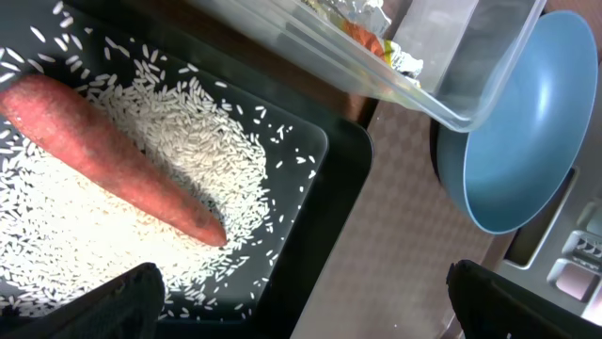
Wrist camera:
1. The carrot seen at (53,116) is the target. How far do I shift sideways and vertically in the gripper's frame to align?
104 mm left / 37 mm up
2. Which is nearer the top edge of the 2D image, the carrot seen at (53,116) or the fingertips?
the carrot seen at (53,116)
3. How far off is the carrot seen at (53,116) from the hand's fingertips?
around 122 mm
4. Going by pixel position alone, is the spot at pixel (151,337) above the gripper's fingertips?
no
